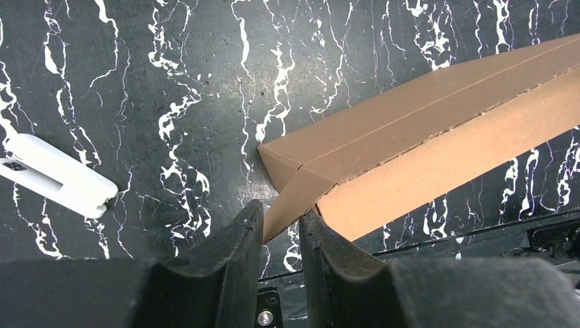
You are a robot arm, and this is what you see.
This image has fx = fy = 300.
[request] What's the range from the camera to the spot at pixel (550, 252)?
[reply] 47.1 cm
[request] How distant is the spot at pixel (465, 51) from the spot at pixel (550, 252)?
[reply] 35.5 cm
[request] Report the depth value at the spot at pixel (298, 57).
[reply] 35.0 cm
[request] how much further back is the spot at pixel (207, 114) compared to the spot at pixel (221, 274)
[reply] 28.1 cm
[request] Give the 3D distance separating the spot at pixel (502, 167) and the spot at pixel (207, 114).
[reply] 42.9 cm
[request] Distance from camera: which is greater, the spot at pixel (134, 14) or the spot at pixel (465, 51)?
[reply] the spot at pixel (465, 51)
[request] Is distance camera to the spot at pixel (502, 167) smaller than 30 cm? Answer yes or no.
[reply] no
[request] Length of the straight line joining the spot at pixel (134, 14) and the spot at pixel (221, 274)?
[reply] 34.1 cm
